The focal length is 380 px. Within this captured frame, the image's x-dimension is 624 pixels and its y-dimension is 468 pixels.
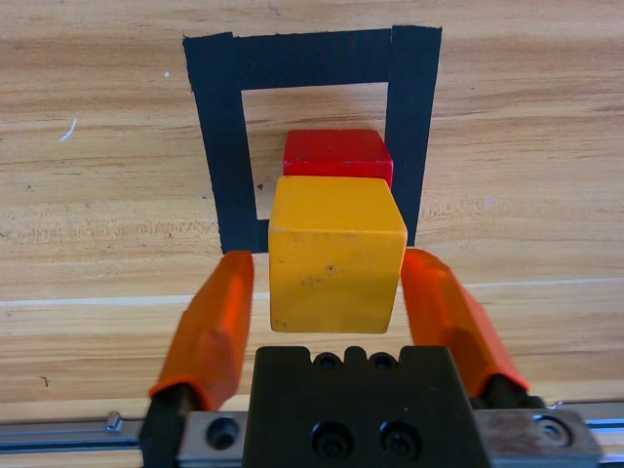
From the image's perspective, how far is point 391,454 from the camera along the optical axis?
2.51 inches

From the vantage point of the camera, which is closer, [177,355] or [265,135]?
[177,355]

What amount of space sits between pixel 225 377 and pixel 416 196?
5.03 inches

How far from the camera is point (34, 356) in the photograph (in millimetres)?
244

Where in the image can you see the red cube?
(336, 155)

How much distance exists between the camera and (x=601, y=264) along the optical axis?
0.212m

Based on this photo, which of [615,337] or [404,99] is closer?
[404,99]

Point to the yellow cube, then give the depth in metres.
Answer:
(336, 253), 0.109 metres

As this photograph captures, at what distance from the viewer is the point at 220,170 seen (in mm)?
179

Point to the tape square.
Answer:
(312, 58)

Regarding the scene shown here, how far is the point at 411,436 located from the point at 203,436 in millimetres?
40

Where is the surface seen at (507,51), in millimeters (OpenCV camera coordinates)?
(80, -78, 154)

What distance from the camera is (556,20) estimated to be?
0.148m

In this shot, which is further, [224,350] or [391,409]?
[224,350]

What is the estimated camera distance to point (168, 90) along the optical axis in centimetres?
16.0

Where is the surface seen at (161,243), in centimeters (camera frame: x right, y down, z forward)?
(-7.9, 0.1, 20.0)

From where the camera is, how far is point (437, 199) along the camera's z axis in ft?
0.620

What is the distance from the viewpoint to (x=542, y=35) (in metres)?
0.151

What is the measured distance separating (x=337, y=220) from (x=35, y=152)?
0.153 meters

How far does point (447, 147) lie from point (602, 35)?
7.1 cm
